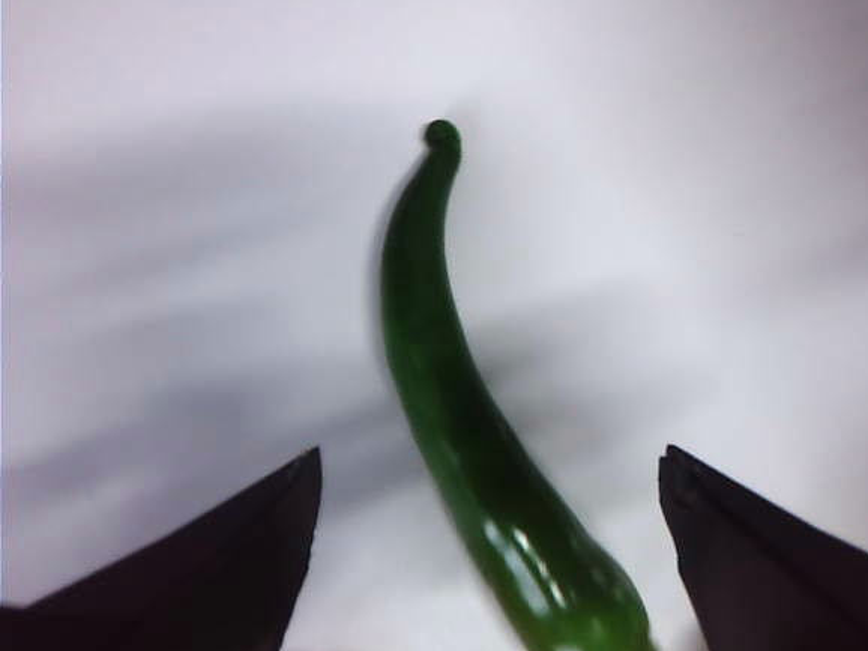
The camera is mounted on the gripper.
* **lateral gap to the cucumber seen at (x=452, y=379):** left 1.0 centimeters
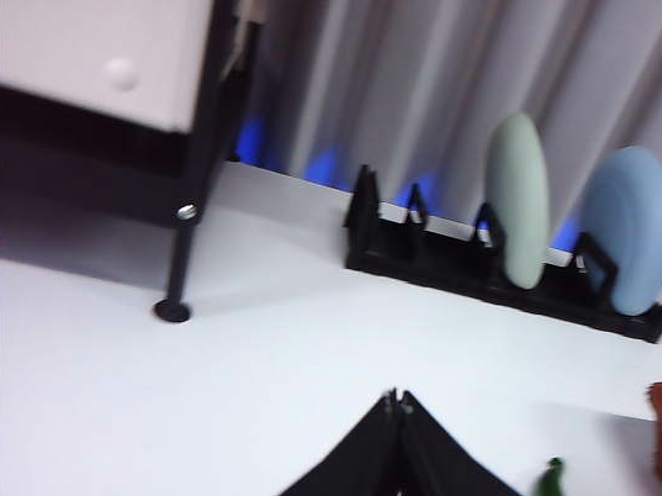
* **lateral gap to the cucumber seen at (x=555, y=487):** right 11.2 centimeters
